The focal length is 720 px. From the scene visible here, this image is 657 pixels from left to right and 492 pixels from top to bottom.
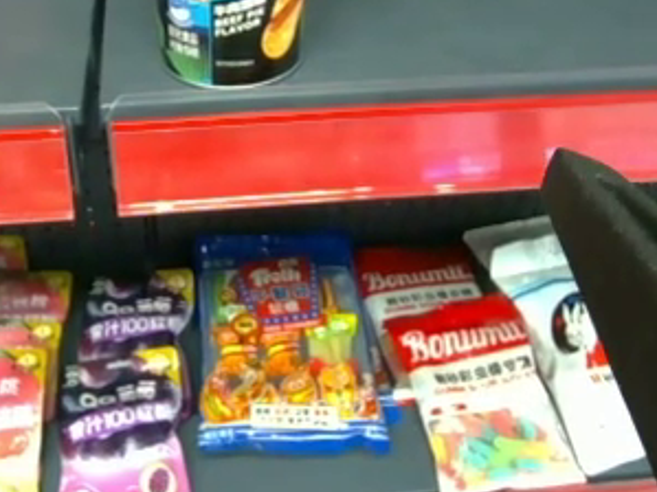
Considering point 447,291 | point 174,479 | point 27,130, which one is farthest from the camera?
point 447,291

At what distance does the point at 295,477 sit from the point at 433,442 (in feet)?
0.41

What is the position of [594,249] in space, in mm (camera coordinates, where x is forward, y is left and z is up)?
(119, -41, 0)

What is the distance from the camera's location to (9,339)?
64.0 centimetres

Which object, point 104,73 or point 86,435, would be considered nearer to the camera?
point 104,73

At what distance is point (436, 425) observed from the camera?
65.1 centimetres

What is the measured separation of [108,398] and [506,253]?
0.40 metres

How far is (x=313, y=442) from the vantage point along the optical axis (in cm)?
61.7

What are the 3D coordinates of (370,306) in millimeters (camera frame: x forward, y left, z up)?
(719, -39, -59)

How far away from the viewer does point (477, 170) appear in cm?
31.7

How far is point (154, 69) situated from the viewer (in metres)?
0.30

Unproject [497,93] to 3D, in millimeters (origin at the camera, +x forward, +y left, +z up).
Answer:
(310, -70, 64)

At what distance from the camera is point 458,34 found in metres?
0.34

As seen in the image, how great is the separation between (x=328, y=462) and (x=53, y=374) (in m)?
0.26

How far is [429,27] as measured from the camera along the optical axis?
34.7cm

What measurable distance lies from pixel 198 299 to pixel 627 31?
45.8 centimetres

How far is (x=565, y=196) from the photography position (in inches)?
5.00

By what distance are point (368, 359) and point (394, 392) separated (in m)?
0.04

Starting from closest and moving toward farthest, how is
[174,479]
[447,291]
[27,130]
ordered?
[27,130], [174,479], [447,291]

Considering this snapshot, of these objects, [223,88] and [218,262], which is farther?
[218,262]

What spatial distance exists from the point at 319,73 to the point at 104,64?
0.10 meters

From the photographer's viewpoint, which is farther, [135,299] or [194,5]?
[135,299]

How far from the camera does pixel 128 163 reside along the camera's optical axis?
0.29m
